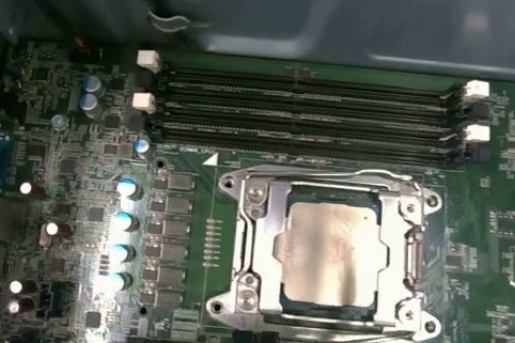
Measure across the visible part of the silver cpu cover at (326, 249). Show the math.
Real size ≈ 7.4 cm
Endpoints: (322, 340), (330, 172)
Size in pixels = √((330 - 322)² + (340 - 172)²) = 168 px
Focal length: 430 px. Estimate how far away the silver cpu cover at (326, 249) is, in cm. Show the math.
Distance from the camera = focal length × real size / size in pixels = 430 × 7.4 / 168 = 18.9 cm
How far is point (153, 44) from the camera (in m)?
0.20
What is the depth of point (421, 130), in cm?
19.7
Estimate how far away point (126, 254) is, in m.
0.18
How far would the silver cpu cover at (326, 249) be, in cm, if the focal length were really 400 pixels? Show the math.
Distance from the camera = focal length × real size / size in pixels = 400 × 7.4 / 168 = 17.6 cm
